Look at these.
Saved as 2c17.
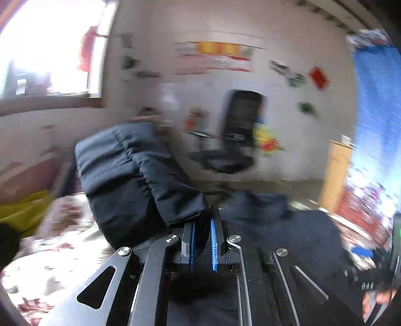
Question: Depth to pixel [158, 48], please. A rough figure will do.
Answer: 5 feet

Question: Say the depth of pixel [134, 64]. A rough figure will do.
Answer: 4 feet

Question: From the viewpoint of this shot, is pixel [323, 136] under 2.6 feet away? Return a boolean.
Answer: False

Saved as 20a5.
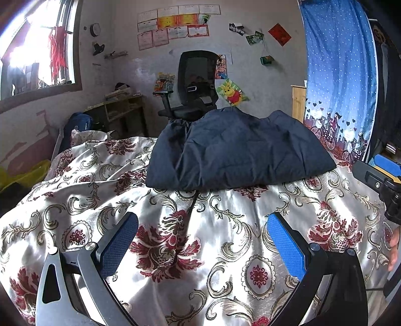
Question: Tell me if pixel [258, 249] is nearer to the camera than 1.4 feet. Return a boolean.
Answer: True

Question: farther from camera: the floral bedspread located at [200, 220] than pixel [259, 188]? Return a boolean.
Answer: False

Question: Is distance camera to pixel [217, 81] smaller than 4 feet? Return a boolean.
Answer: False

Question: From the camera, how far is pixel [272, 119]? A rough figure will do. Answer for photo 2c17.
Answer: 6 feet

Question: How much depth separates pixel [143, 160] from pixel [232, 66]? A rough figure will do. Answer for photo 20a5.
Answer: 4 feet

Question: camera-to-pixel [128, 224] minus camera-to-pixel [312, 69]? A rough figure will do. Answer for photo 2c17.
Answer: -4 feet

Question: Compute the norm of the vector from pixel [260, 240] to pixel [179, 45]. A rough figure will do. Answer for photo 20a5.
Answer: 7 feet

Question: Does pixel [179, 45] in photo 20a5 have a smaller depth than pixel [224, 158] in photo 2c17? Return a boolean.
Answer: False

